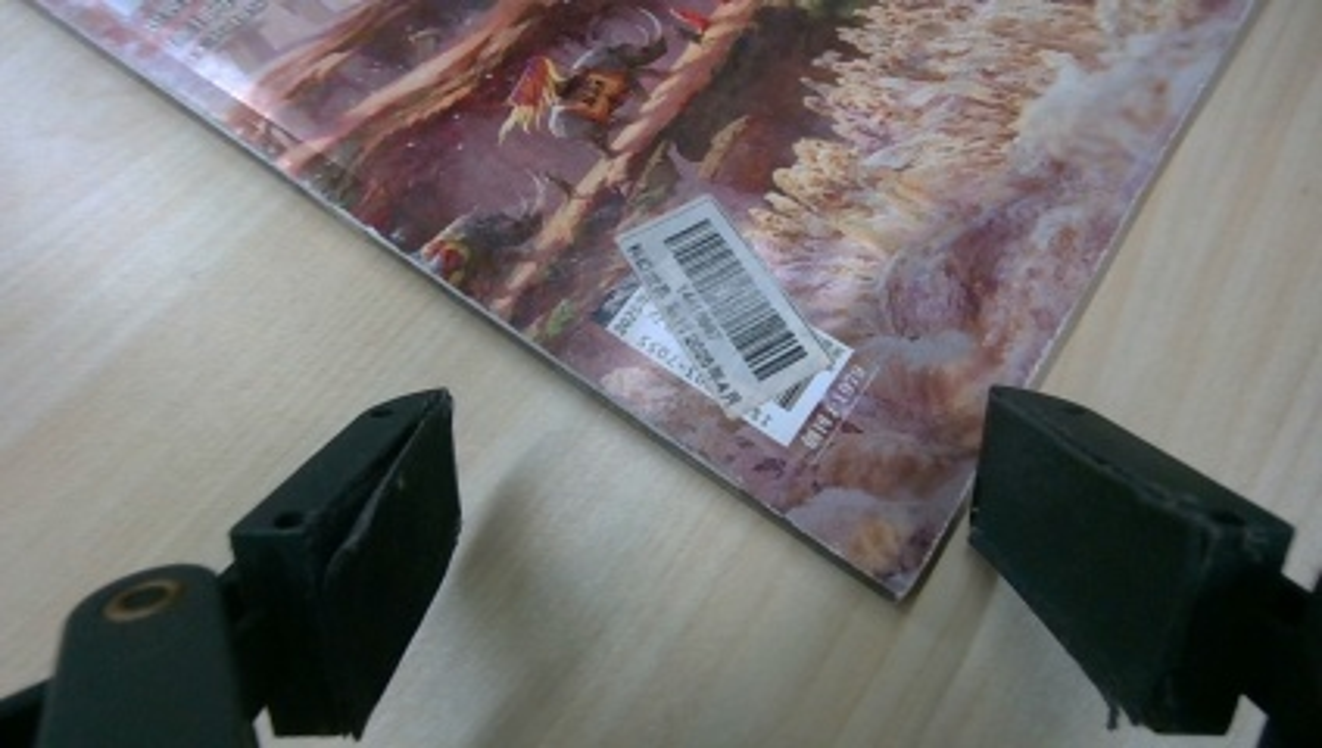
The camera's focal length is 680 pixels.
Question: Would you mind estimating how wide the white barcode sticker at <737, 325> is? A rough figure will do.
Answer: Around 2 cm, I'd say.

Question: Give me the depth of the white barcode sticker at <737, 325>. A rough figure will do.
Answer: Close to 12 cm.

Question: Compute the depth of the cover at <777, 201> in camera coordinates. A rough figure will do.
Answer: 12 cm or so.

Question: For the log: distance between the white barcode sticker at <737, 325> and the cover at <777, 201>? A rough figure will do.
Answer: Around 3 cm, point to point.

